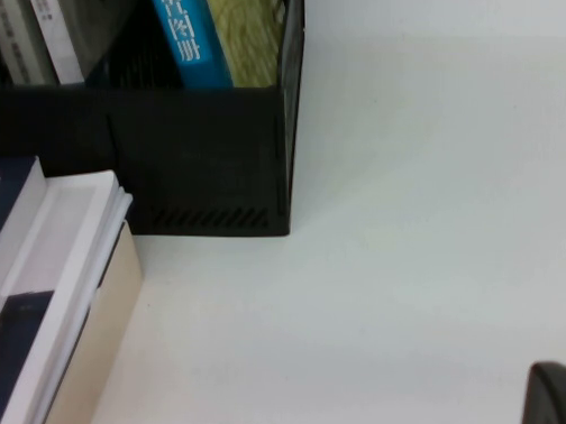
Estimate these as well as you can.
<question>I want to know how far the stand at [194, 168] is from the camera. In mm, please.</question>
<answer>348 mm</answer>
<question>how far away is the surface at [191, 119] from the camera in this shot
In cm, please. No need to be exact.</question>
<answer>33 cm</answer>
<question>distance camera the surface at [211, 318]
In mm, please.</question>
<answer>331 mm</answer>
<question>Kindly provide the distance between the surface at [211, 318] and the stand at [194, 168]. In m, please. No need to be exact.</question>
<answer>0.08 m</answer>
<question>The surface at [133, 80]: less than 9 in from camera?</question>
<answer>no</answer>
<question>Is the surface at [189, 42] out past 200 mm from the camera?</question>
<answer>yes</answer>
